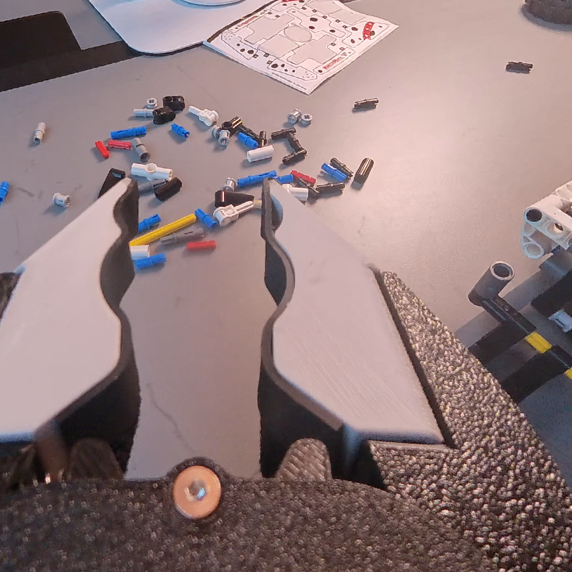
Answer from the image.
**Which is closer to the camera if you compare the surface at x=5, y=6 and the surface at x=445, y=204?**
surface at x=445, y=204

**Less than 4 in from the camera: is that where the surface at x=544, y=350 is?**
no

**How far does the camera sit from the surface at x=453, y=344 in inches? Leave out the unit.**
3.4

**depth from camera for the surface at x=143, y=542
(in inches) Leave out the unit.**
2.0

**Which object lies further away from the lens, the surface at x=156, y=350 or the surface at x=72, y=118?**
surface at x=72, y=118

**Q: distance between the surface at x=544, y=350 and the surface at x=72, y=118 in inches? Leave out the unit.**
11.3

